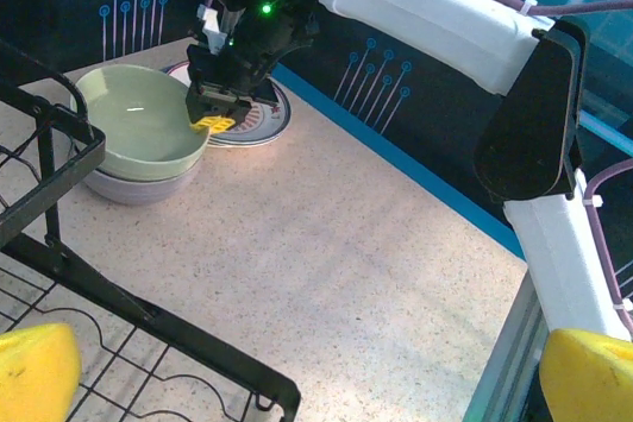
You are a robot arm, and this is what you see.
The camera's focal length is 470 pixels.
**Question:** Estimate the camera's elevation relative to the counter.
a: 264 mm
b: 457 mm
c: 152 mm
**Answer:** b

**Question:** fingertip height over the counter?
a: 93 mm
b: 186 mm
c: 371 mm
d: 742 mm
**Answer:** c

